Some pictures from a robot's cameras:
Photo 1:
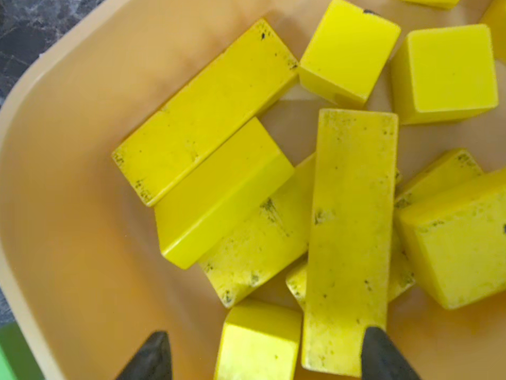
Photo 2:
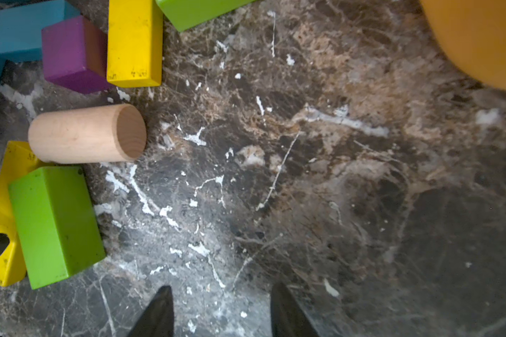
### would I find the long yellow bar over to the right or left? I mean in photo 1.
right

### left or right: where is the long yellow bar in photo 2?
left

